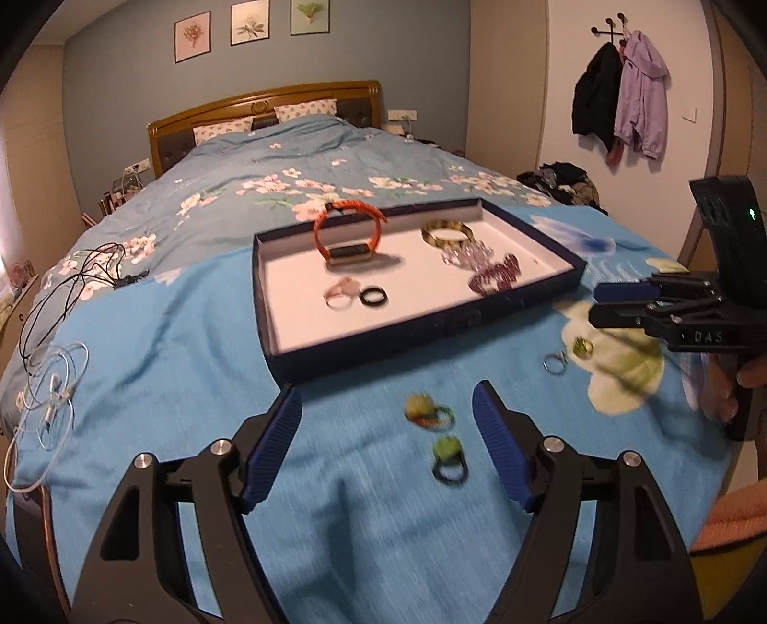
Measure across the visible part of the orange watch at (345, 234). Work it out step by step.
Actual size ≈ 6.8 cm
Edge pixels: (334, 265), (359, 200)
Size in pixels = √((359 - 334)² + (265 - 200)²) = 70 px
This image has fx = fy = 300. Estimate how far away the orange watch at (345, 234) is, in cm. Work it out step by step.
Depth = focal length × actual size / size in pixels = 300 × 6.8 / 70 = 29.1 cm
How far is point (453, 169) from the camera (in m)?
1.006
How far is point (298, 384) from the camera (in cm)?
18.0
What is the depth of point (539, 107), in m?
1.480
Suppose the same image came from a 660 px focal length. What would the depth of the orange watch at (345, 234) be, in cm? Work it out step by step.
Depth = focal length × actual size / size in pixels = 660 × 6.8 / 70 = 64.1 cm
